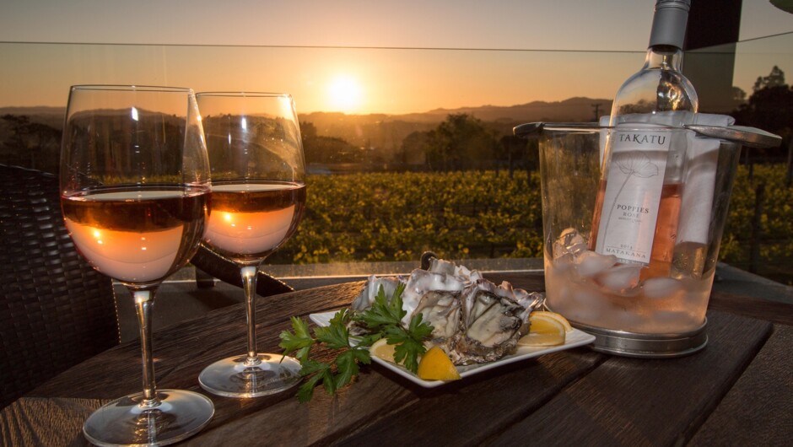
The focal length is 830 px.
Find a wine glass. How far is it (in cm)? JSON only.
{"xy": [138, 227], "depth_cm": 49.7}
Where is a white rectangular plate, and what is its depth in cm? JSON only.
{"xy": [478, 367], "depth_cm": 54.4}
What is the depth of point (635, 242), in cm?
62.7
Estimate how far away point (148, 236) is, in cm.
50.1
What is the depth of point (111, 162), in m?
0.492
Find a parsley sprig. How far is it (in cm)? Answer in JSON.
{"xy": [358, 346], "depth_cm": 57.3}
